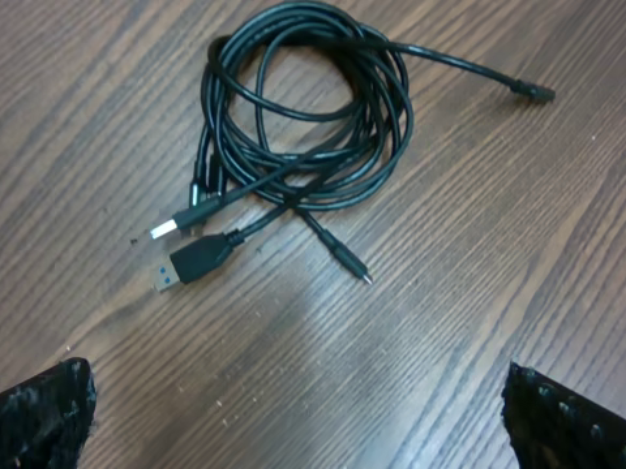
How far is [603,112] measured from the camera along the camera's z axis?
281mm

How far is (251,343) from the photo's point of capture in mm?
241

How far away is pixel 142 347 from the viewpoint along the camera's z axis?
0.23 meters

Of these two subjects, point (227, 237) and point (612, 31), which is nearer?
point (227, 237)

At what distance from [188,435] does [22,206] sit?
158 mm

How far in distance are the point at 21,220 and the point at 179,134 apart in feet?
0.33

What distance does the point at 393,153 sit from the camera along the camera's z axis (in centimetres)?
23.2

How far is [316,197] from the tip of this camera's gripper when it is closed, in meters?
0.14

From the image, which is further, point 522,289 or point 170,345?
point 522,289

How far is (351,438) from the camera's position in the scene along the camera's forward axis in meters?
0.24

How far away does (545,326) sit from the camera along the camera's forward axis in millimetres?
263

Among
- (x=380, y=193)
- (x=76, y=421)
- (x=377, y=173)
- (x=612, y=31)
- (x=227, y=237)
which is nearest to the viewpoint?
(x=76, y=421)

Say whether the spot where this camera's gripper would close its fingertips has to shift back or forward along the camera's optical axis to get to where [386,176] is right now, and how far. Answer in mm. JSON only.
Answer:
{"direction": "forward", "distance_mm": 134}

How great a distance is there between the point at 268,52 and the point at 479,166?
0.479 feet

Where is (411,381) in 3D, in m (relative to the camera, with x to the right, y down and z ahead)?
(0.058, 0.086, 0.250)

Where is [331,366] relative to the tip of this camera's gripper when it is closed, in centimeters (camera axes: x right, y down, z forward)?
(1.3, 4.3, 15.0)

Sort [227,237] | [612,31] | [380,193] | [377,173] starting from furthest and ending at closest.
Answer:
[612,31] > [380,193] > [377,173] > [227,237]

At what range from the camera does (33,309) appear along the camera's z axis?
9.00 inches

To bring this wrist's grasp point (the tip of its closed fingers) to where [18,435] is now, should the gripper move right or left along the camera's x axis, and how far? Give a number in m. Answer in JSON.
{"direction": "left", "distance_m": 0.047}

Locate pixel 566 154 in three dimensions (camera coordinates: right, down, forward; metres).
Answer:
(0.165, -0.052, 0.276)

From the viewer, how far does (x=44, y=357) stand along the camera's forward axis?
0.23 m

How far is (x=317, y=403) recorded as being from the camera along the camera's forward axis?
24.2 cm

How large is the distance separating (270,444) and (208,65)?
213 millimetres

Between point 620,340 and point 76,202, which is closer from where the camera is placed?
point 76,202

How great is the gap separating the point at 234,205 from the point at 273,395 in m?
0.11

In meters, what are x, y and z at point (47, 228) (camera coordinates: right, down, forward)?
(-0.149, -0.003, 0.234)

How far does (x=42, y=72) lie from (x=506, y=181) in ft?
0.94
